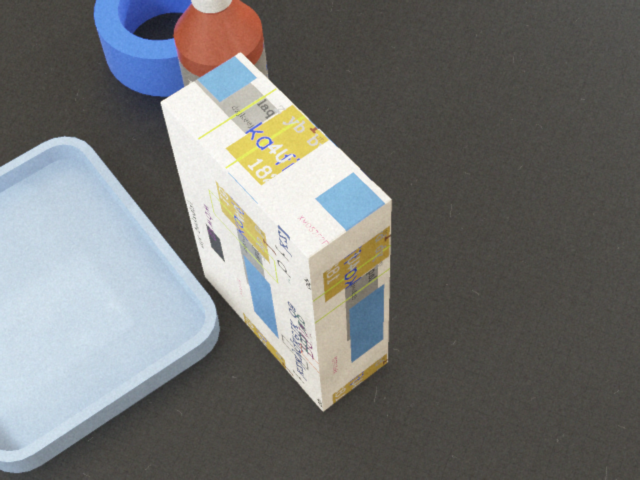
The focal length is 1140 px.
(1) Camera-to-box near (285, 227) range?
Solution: The camera's distance to the box near (285, 227) comes out to 25.1 in.
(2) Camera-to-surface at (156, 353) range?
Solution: The camera's distance to the surface at (156, 353) comes out to 32.9 in.
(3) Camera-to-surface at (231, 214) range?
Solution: The camera's distance to the surface at (231, 214) comes out to 27.7 in.
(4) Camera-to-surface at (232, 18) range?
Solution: The camera's distance to the surface at (232, 18) comes out to 32.5 in.
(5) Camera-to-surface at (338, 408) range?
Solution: The camera's distance to the surface at (338, 408) comes out to 31.9 in.
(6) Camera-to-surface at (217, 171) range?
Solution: The camera's distance to the surface at (217, 171) comes out to 26.6 in.
